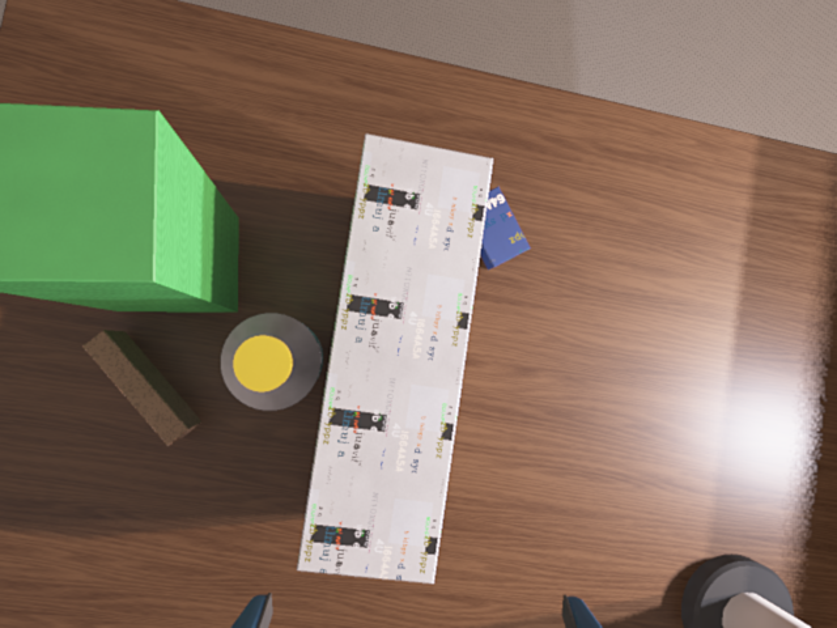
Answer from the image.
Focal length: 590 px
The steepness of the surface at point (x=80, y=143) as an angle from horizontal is 0 degrees.
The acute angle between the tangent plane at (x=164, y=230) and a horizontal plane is 90 degrees.
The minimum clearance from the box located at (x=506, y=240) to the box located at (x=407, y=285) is 1 centimeter.
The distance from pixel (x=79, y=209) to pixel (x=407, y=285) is 16 centimeters.
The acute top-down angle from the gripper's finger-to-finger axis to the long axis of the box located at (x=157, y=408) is 50 degrees.
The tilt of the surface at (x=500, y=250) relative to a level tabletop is 0 degrees.
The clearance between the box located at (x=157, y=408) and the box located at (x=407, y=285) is 9 centimeters.
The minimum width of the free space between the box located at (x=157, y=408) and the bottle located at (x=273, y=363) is 5 centimeters.
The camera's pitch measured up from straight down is 9 degrees.
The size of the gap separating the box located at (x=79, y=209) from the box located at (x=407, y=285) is 8 centimeters.
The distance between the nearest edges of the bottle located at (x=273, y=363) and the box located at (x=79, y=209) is 2 centimeters.
